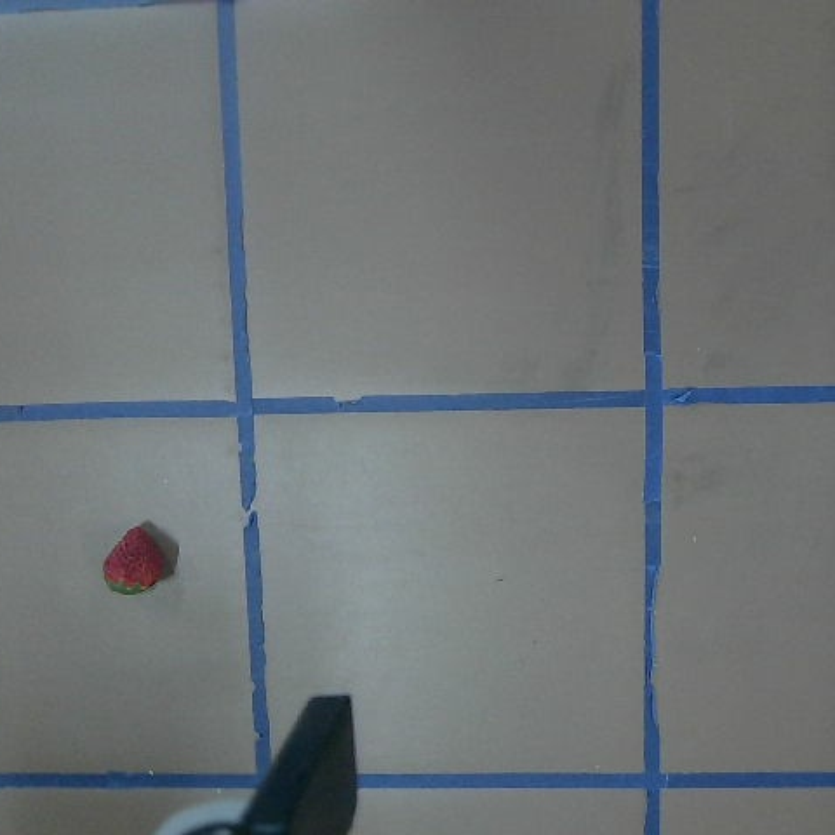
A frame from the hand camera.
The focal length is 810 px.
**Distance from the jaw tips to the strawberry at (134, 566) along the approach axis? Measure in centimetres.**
30.1 cm

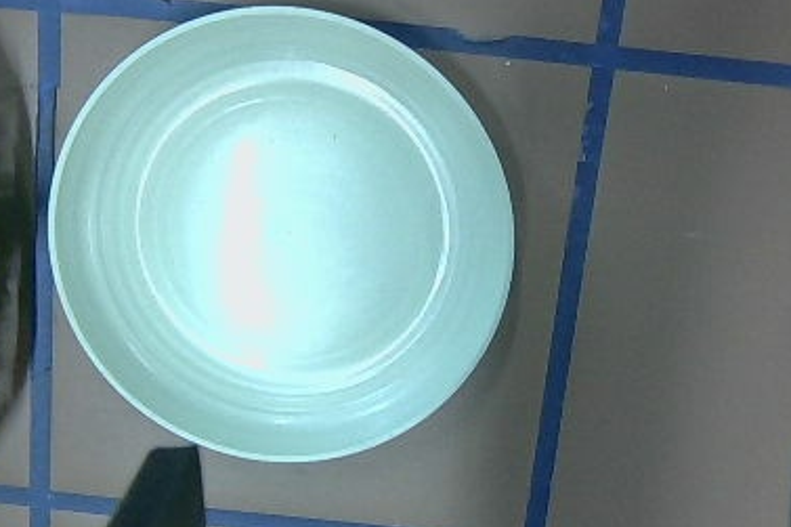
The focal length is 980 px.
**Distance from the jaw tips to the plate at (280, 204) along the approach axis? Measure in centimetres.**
27.3 cm

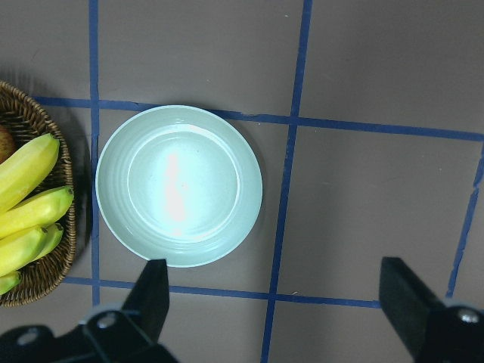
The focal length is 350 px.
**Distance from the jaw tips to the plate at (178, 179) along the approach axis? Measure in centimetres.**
27.6 cm

